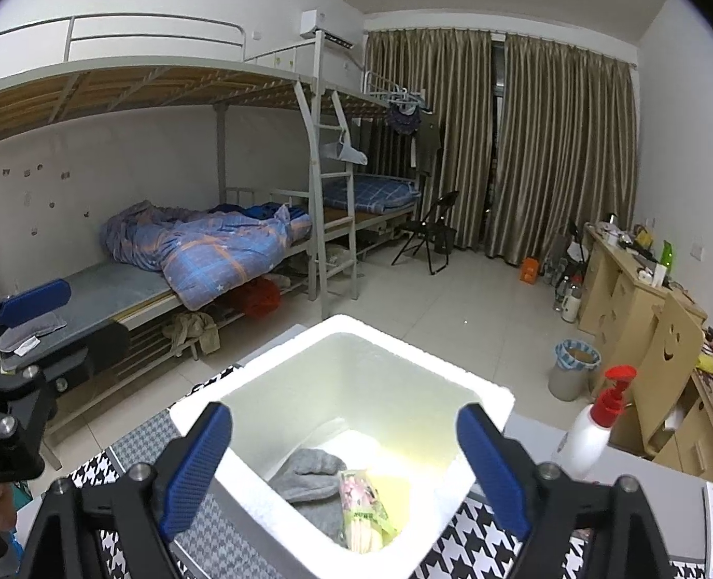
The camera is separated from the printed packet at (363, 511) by 0.2 m.
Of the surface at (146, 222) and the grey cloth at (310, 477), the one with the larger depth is the surface at (146, 222).
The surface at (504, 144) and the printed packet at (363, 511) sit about 3.7 m from each other.
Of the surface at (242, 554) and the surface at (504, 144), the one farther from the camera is the surface at (504, 144).
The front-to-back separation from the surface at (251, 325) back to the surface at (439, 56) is 1.0 m.
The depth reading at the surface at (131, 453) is 0.3 m.
